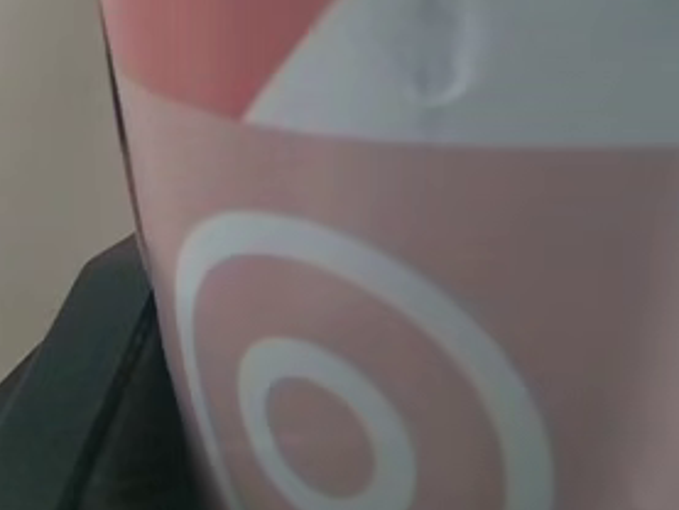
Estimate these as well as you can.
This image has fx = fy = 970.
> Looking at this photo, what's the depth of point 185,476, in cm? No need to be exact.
7 cm
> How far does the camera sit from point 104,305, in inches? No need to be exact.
3 in
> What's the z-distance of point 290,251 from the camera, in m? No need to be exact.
0.06 m
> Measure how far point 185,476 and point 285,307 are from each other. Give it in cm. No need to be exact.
2 cm
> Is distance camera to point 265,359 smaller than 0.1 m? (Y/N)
Y
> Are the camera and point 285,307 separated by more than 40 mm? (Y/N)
Y
